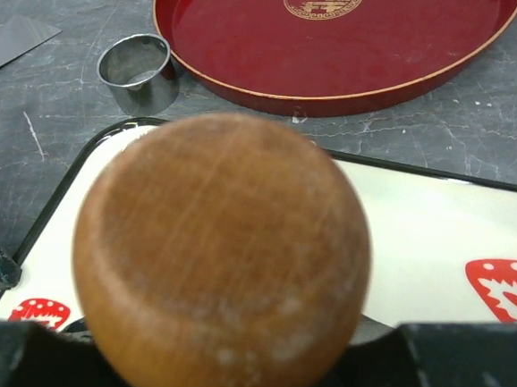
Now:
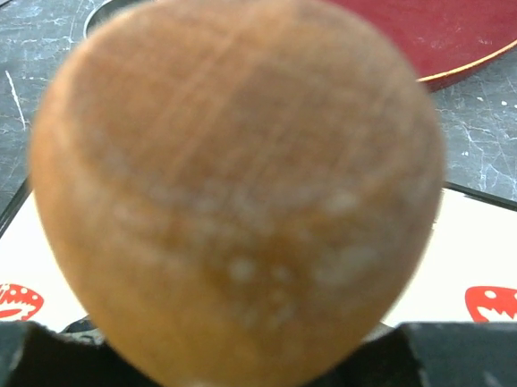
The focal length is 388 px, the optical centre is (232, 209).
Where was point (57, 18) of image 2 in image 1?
[69, 64]
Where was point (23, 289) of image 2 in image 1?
[49, 302]
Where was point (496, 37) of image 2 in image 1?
[462, 49]
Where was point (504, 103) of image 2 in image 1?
[477, 102]
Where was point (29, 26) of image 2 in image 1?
[43, 72]
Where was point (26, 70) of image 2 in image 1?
[42, 109]
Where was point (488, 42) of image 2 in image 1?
[456, 54]
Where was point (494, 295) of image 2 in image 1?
[492, 267]
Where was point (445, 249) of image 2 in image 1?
[442, 230]
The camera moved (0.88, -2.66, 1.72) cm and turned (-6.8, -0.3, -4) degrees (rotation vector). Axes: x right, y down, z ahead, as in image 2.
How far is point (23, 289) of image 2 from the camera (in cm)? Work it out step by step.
In image 1: (49, 302)
Lens distortion: small
Without the rotation = (49, 302) rotated by (6.8, 0.3, 4) degrees = (51, 242)
Parallax in y = 242 − 289 = -47 px
Pixels from centre = 242 − 209 = 33 px
Depth = (focal length × move down − pixels from centre × move ahead) ÷ parallax = (388 × (-2.66) − 33 × 1.72) ÷ (-47) = (-1032.08 − 56.76) ÷ (-47) = -1088.84 ÷ (-47) = 23.2 cm
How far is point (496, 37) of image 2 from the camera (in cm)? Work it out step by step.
In image 1: (462, 49)
Lens distortion: small
Without the rotation = (462, 49) rotated by (6.8, 0.3, 4) degrees = (491, 9)
Parallax in y = 9 − 37 = -28 px
Pixels from centre = 9 − 209 = -200 px
Depth = (focal length × move down − pixels from centre × move ahead) ÷ parallax = (388 × (-2.66) − (-200) × 1.72) ÷ (-28) = (-1032.08 − (-344)) ÷ (-28) = -688.08 ÷ (-28) = 24.6 cm
